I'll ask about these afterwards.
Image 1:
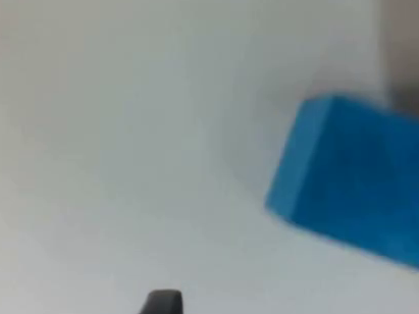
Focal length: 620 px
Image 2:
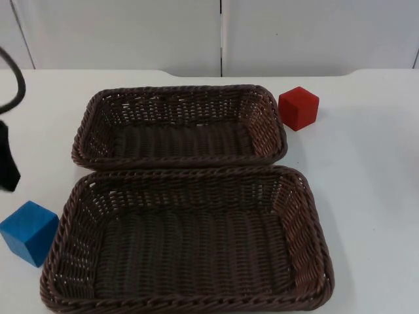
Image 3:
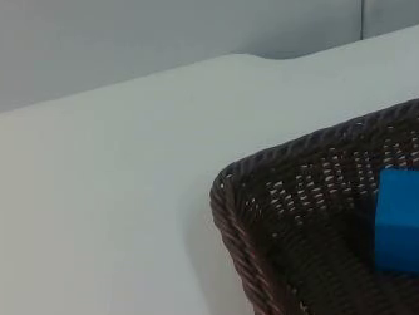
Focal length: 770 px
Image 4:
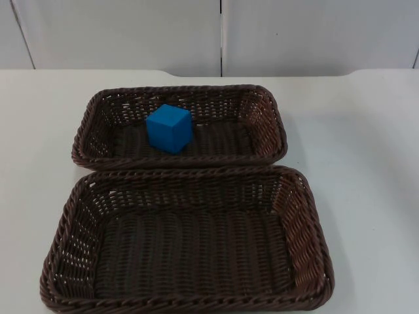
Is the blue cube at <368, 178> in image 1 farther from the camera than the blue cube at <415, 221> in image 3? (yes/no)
no
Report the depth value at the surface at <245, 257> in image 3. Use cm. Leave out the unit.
48.3
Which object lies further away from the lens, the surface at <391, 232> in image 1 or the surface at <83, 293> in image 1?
surface at <83, 293> in image 1
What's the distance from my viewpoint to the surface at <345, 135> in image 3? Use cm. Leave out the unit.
54.3
